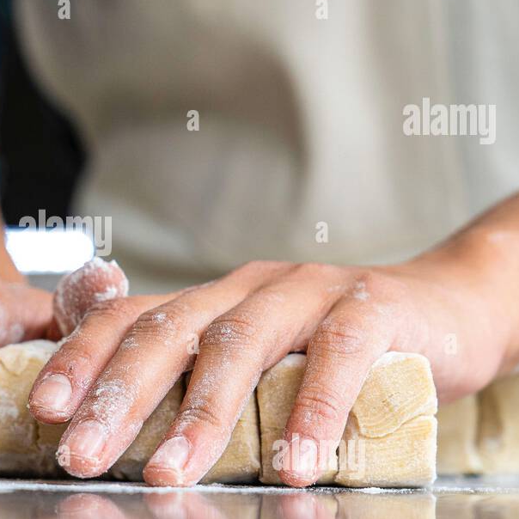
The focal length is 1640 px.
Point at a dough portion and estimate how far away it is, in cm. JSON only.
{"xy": [368, 428], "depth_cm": 50.7}
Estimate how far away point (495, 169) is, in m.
0.771
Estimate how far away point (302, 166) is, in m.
0.787
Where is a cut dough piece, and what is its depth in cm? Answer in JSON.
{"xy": [13, 417], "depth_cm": 53.5}
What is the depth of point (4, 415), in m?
0.535
